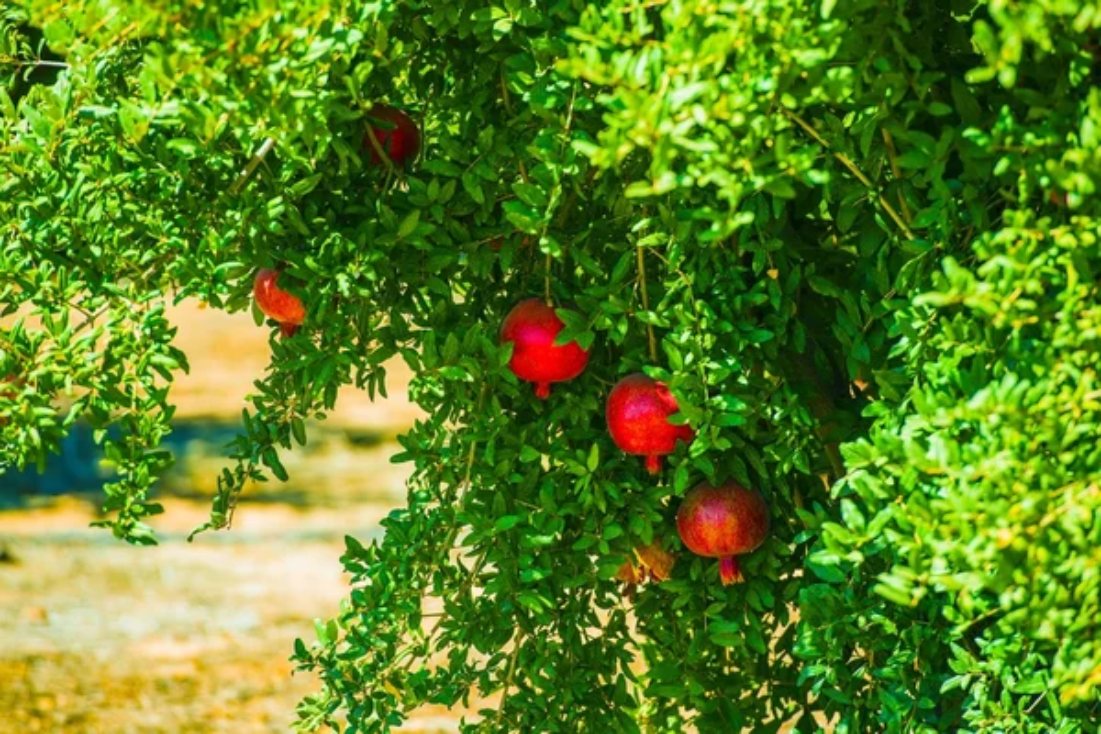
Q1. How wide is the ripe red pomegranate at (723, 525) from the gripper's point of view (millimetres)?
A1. 86 mm

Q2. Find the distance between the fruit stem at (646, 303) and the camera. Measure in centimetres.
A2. 216.0 cm

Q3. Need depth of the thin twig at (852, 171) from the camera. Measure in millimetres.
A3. 2050 mm

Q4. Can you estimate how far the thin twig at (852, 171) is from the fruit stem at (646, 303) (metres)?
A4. 0.241 m

